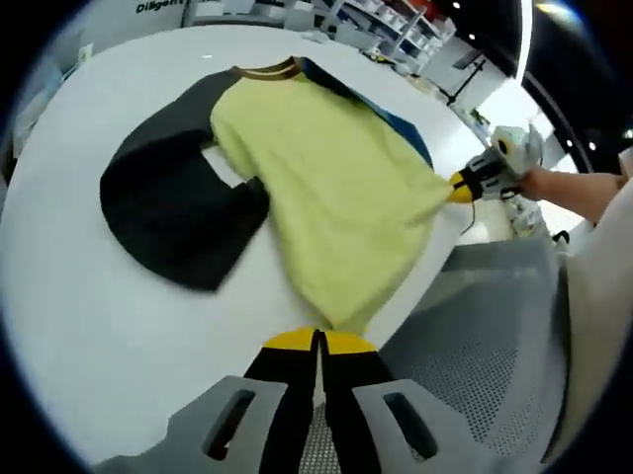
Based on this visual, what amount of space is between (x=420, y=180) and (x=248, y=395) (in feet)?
1.077

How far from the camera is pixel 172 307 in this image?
0.112 m

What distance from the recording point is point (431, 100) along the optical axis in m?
1.007

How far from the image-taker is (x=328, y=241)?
184 millimetres

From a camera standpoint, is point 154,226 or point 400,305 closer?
point 154,226

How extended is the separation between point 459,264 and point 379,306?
17.2 centimetres

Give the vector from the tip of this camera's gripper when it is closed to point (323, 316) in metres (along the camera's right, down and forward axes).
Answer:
(0.005, 0.010, 0.027)

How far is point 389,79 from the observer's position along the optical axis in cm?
71.5

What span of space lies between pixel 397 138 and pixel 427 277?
234 mm

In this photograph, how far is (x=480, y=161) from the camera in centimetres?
25.8

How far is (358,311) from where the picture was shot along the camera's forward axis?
0.163 metres

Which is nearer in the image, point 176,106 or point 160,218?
point 160,218

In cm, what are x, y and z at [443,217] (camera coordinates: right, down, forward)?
(20.0, -3.1, 29.8)

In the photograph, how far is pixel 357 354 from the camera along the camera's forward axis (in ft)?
0.265

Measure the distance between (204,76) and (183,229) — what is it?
30.3 cm

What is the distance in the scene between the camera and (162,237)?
124 millimetres

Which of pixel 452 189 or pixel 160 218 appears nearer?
pixel 160 218

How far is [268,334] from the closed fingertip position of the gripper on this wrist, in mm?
39

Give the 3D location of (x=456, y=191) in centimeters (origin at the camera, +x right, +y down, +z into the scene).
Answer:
(21.5, -7.2, 27.6)

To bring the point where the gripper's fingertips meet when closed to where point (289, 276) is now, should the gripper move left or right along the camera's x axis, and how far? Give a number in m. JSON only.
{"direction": "left", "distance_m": 0.021}

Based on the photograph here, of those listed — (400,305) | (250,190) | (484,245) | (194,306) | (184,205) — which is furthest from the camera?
(484,245)

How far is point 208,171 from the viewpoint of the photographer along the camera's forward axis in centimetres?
16.7

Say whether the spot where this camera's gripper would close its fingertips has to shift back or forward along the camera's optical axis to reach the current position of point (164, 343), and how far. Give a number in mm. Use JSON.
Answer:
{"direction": "back", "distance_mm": 26}

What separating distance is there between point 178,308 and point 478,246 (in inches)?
14.80

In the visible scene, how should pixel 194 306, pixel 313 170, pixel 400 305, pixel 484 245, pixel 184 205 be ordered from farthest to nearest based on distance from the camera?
pixel 484 245, pixel 313 170, pixel 400 305, pixel 184 205, pixel 194 306

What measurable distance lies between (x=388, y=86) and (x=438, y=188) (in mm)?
594

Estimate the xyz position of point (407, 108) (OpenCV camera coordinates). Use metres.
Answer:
(0.284, -0.418, 0.546)
